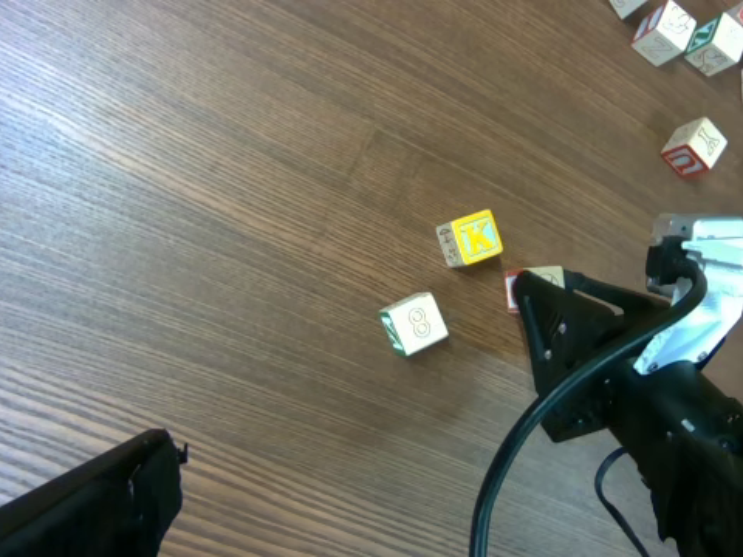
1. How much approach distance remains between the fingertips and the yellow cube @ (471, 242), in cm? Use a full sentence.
For the fingertips to be even with the yellow cube @ (471, 242), the arm must advance 22.9 cm.
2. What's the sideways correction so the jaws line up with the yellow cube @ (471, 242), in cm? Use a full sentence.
Lining my fingers up with the yellow cube @ (471, 242) takes a sideways move of 3.0 cm right.
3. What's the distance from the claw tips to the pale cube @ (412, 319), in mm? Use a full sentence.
From the end effector fingertips to the pale cube @ (412, 319) it is 211 mm.
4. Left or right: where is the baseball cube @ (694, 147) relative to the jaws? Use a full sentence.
With respect to the fingers, the baseball cube @ (694, 147) is located on the right.
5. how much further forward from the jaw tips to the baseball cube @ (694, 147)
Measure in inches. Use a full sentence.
Measured along the approach axis, the fingertips are short of the baseball cube @ (694, 147) by 12.4 in.
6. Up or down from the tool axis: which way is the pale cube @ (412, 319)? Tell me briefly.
Shift down.
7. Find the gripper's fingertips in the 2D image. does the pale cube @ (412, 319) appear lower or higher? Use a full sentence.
In the 2D image, the pale cube @ (412, 319) appears higher than the gripper's fingertips.
